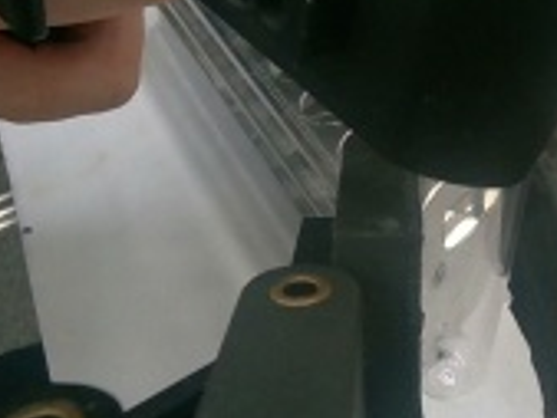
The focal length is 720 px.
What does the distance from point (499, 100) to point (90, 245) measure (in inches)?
9.39

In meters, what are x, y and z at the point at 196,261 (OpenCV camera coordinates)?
(-0.028, 0.019, 0.272)

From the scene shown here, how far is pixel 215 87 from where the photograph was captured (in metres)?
0.310

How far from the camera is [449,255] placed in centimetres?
9.3

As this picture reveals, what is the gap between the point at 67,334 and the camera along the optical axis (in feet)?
0.874

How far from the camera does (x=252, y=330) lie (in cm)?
7.0

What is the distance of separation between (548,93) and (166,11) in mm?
305

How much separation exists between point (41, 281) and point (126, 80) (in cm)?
14.8

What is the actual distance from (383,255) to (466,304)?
0.026 meters

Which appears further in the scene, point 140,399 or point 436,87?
point 140,399

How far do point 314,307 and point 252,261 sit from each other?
19.3cm

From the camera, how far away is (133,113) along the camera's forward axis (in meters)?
0.338

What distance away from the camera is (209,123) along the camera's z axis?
321 millimetres

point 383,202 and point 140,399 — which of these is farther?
point 140,399

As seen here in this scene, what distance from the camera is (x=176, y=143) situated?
317mm

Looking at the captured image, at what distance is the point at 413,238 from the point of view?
0.079 metres

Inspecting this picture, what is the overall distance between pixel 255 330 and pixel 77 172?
26.5 cm

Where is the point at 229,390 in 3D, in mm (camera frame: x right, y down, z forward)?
(-4, 15, 63)

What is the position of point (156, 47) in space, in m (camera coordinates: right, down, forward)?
(-0.058, -0.080, 0.366)

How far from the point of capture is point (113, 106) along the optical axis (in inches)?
6.43
